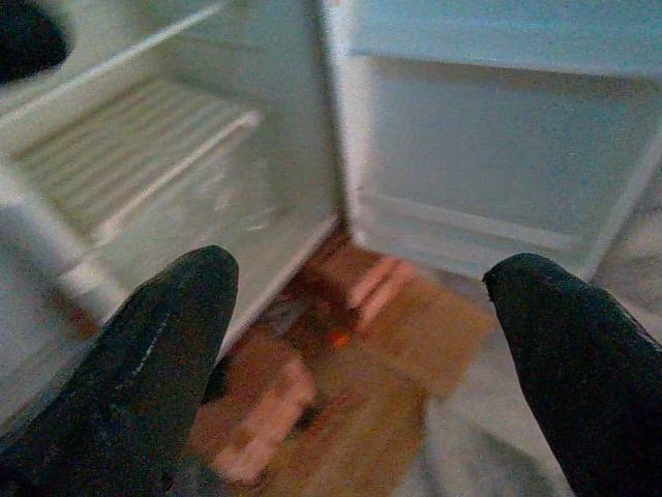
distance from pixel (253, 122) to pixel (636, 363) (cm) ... 62.5
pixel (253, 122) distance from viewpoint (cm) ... 63.0
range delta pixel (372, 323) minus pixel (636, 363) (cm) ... 85.8
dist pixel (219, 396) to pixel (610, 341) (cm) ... 67.1
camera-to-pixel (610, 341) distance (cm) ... 6.4
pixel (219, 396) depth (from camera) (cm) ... 66.0
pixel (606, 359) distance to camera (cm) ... 6.4
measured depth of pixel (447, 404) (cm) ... 81.5
